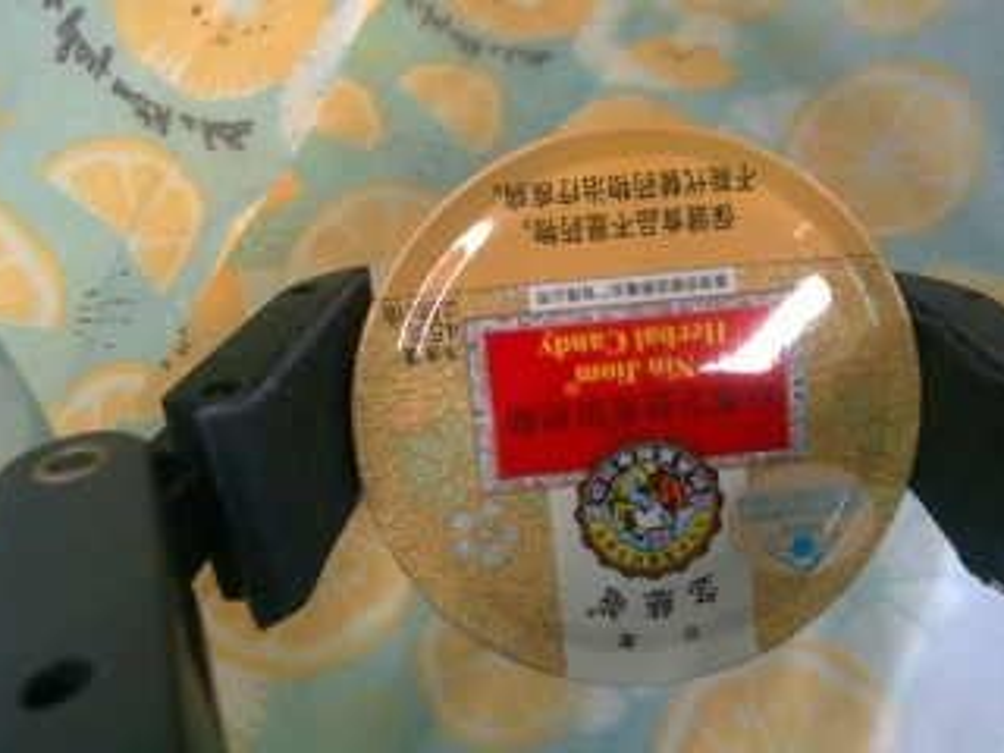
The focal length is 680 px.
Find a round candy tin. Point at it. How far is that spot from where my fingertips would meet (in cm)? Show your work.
Where the fingertips would meet: at (610, 346), depth ≈ 10.8 cm
Round candy tin: at (638, 368), depth ≈ 8.1 cm
Forward = object depth - fingertip depth = 8.1 - 10.8 = -2.7 cm
Right of the fingertips ≈ 0.2 cm
Down from the fingertips ≈ 0.4 cm
Distance = sqrt(forward^2 + right^2 + down^2) = sqrt((-2.7)^2 + 0.2^2 + 0.4^2) = 2.7 cm
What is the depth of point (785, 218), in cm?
8.1
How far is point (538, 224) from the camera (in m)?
0.077
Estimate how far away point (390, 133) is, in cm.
17.8
